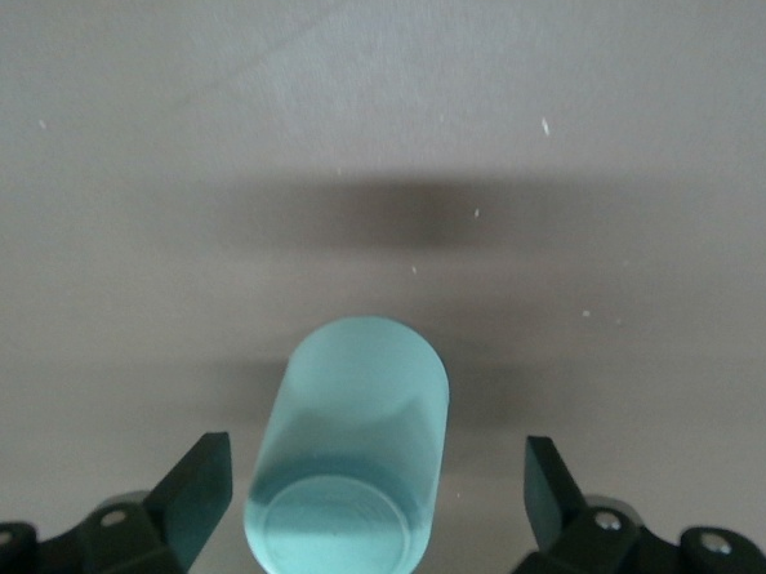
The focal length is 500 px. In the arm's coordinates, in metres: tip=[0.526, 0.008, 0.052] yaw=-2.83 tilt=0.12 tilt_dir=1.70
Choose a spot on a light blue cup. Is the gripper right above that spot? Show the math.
Light blue cup: at (348, 467)
Spot straight below the gripper: (382, 448)
Gap right in the image ≈ -0.007 m
Gap up in the image ≈ 0.012 m (measured in the arm's xy plane; from this camera angle, the point appears below the landing spot)
Image right, in the arm's axes = (cos(yaw), sin(yaw)) = (cos(-2.83), sin(-2.83)) = (-0.952, -0.307)
Image up, in the arm's axes = (-sin(yaw), cos(yaw)) = (0.307, -0.952)
Move = gap right × image right + gap up × image up = -0.007 × (-0.952, -0.307) + 0.012 × (0.307, -0.952) = (0.010, -0.009) m
Target = tip + move = (0.526, 0.008) + (0.010, -0.009) = (0.536, -0.001) m
Length of the move = √(0.010² + (-0.009)²) = 0.013 m
Lined up (within 0.02 m)? 0.013 < 0.02, so yes
